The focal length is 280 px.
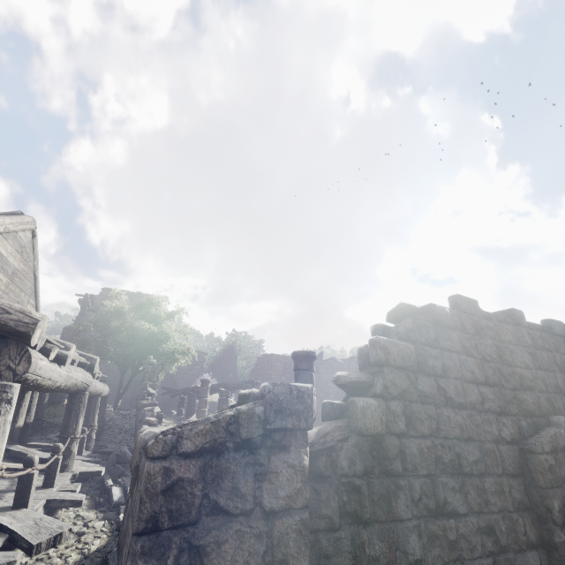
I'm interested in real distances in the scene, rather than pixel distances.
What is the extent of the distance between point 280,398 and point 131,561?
4.70 ft

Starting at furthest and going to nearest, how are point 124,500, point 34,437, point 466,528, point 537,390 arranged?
point 34,437
point 124,500
point 537,390
point 466,528

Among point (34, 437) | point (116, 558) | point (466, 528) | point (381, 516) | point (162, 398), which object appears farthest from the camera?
point (162, 398)

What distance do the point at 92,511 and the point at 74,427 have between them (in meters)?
2.12

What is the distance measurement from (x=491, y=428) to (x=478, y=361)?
101cm

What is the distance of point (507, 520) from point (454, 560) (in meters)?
1.21

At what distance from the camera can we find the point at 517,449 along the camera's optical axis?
14.5 feet

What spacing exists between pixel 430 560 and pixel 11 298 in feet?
35.4

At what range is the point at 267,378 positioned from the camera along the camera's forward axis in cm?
2339

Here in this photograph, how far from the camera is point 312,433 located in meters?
3.26

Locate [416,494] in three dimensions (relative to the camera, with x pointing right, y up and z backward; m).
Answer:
(1.57, -2.49, -3.31)

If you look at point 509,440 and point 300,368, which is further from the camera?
point 300,368

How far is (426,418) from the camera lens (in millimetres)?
3797

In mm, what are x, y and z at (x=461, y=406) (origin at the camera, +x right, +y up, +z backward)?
(2645, -1835, -4180)

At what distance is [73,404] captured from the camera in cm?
717

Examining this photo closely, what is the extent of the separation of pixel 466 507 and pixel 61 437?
8403mm

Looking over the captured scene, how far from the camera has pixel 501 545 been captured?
362 cm

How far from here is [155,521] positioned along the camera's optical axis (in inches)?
76.5

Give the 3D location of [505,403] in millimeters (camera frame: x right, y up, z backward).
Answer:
(3702, -2016, -4691)

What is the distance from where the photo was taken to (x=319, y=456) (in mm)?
3025

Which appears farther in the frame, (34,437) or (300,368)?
(34,437)

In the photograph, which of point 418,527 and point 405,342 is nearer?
point 418,527

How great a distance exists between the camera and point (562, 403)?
18.0 ft
